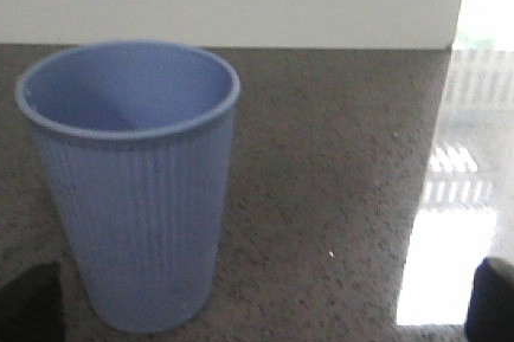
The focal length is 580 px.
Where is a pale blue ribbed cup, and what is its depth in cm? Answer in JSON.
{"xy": [130, 116], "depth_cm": 26.9}
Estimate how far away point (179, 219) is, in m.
0.221
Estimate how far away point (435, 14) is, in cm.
53.8
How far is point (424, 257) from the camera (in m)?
0.309
